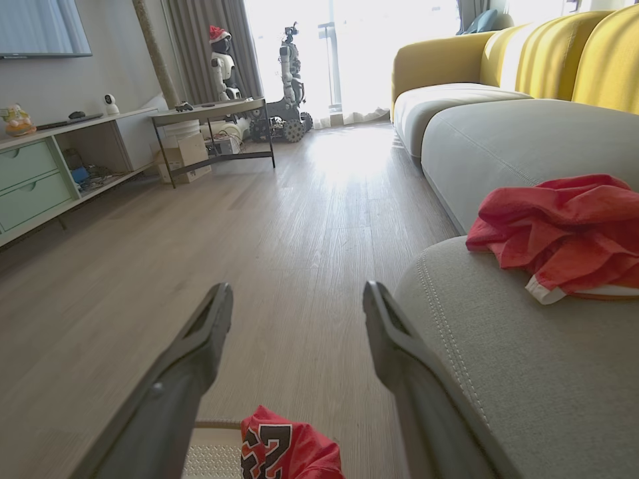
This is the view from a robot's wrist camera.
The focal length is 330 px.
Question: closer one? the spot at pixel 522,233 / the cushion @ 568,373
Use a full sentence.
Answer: Of the two, the spot at pixel 522,233 and the cushion @ 568,373, the one nearest the camera is the cushion @ 568,373.

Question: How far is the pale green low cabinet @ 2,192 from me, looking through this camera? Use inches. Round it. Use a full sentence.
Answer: In camera coordinates, the pale green low cabinet @ 2,192 has a depth of 52 inches.

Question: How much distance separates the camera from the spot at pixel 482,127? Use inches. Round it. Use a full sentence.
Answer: The depth at the spot at pixel 482,127 is 43 inches.

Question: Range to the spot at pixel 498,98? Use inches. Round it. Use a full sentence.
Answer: Relative to the camera, the spot at pixel 498,98 sits at a depth of 63 inches.

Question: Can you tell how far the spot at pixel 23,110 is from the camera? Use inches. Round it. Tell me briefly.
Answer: The depth of the spot at pixel 23,110 is 69 inches.

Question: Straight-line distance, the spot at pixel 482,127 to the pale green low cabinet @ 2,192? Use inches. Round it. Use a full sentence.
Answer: Taking depth into account, the spot at pixel 482,127 and the pale green low cabinet @ 2,192 are 75 inches apart.

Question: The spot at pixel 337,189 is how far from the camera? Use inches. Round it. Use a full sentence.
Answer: The estimated depth of the spot at pixel 337,189 from the camera is 72 inches.

